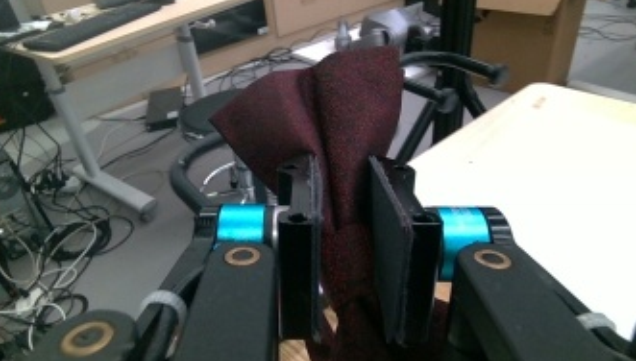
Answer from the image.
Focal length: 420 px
[request] Which is closer to the camera if you compare point (181, 121) and point (360, 217)?
[reply] point (360, 217)
[request] Please compare point (619, 129) and the dark red cloth @ (346, 123) and say which is nearer to the camera.
[reply] dark red cloth @ (346, 123)
[request] Along the viewing direction, how far away is point (47, 70)? Give it in feet.
[reply] 4.5
